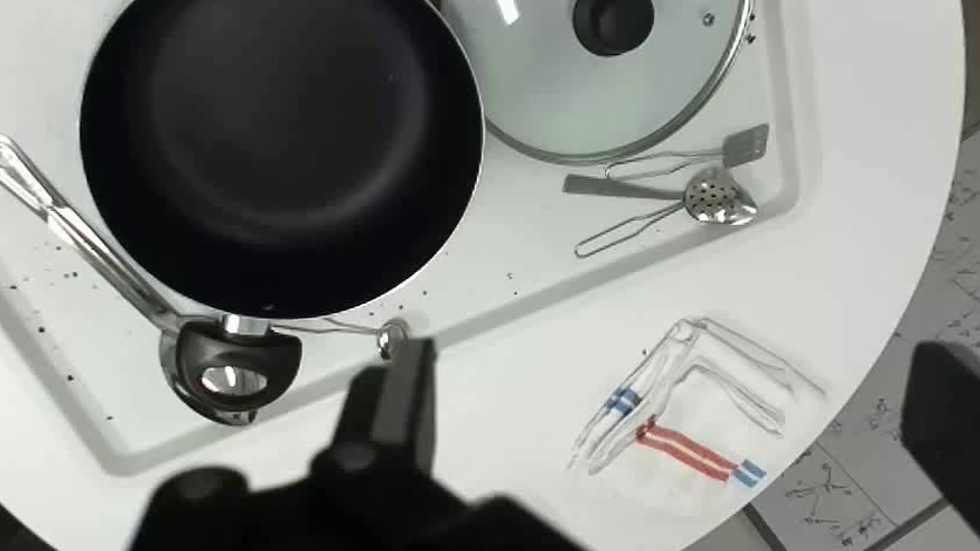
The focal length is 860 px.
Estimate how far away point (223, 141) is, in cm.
62.0
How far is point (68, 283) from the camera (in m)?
0.64
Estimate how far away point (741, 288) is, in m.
0.81
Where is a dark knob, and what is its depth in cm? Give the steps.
Location: (616, 9)
Opposite edges: (573, 26), (651, 1)
Size in the image = sqrt((651 - 573)^2 + (26 - 1)^2) = 82 px
Real size ≈ 6.0 cm
Distance from the camera = focal length * real size / size in the image = 860 * 6.0 / 82 = 62.9 cm
